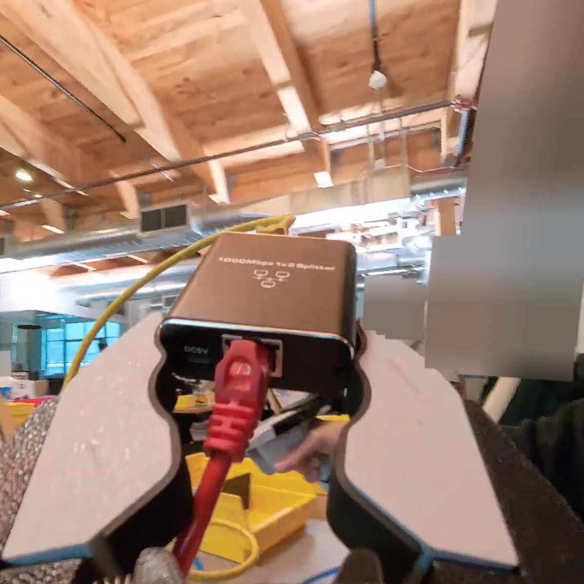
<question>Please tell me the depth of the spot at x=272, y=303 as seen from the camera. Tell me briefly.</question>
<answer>The spot at x=272, y=303 lies at roughly 11.2 cm from the camera.</answer>
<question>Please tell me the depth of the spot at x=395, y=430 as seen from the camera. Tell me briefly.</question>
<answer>The spot at x=395, y=430 lies at roughly 8.0 cm from the camera.</answer>
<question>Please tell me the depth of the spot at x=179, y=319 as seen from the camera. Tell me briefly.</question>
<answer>The spot at x=179, y=319 lies at roughly 10.5 cm from the camera.</answer>
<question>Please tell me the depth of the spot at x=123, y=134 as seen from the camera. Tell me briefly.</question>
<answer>The spot at x=123, y=134 lies at roughly 413.6 cm from the camera.</answer>
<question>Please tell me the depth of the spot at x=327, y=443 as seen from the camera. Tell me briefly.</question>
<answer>The spot at x=327, y=443 lies at roughly 45.2 cm from the camera.</answer>
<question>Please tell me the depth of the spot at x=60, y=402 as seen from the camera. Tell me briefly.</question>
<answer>The spot at x=60, y=402 lies at roughly 8.1 cm from the camera.</answer>
